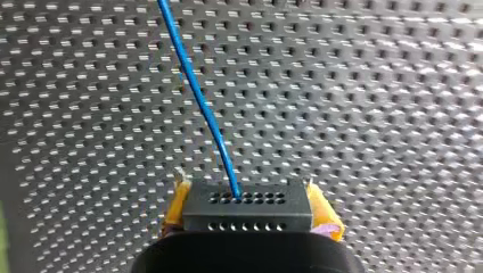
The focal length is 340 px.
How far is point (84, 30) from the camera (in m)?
0.308
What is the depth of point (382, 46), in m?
0.302
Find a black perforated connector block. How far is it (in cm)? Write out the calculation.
Location: (270, 208)
Edge pixels: (185, 206), (309, 206)
Apparent size = 309 - 185 = 124 px
Actual size ≈ 3.9 cm
Depth = focal length * actual size / apparent size = 340 * 3.9 / 124 = 10.7 cm
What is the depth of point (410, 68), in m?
0.309
